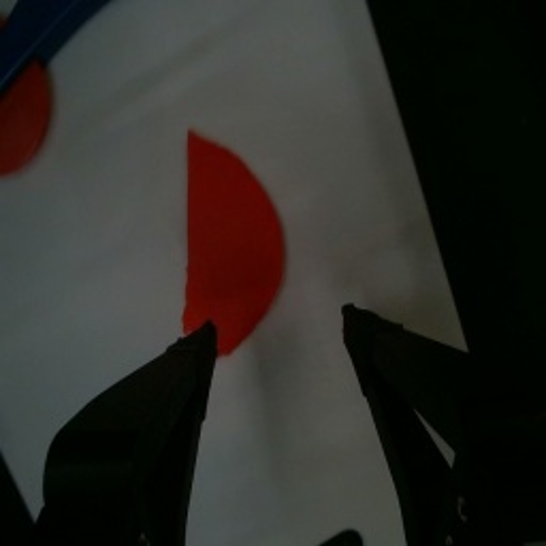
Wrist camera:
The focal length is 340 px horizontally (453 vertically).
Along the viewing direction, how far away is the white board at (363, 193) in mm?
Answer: 186
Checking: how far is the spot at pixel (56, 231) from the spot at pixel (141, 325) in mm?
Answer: 61
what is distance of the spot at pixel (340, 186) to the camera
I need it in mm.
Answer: 185
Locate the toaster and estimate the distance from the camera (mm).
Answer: Not in frame
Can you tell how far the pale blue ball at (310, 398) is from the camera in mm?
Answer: Not in frame
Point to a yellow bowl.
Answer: Not in frame
